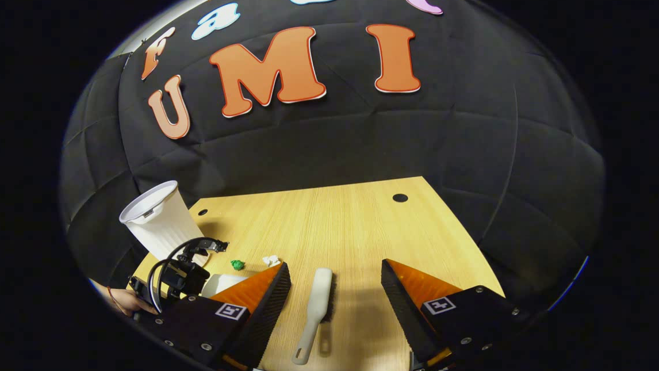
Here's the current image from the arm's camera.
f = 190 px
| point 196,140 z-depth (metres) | 0.524 |
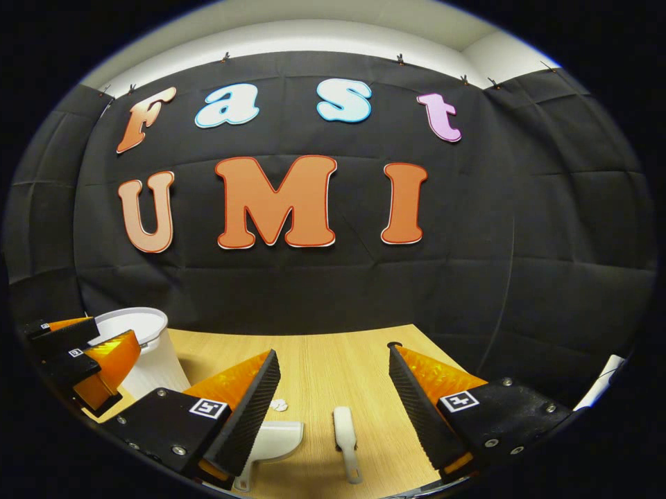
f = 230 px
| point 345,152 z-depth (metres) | 0.569 |
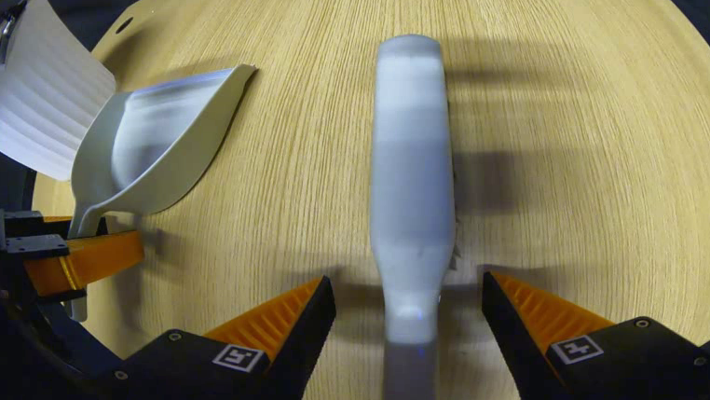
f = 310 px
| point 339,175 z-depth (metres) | 0.155 |
